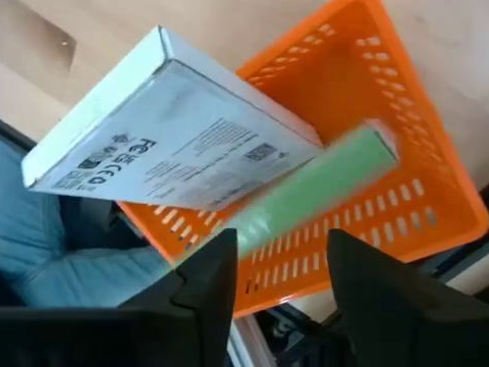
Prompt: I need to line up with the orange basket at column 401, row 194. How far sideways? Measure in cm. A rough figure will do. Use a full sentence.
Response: Measured left/right from the fingertips, the orange basket at column 401, row 194 sits 7 cm to the right.

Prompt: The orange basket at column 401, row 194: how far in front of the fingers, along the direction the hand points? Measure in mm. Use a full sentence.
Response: The gripper's remaining advance to be level with the orange basket at column 401, row 194 is 69 mm.

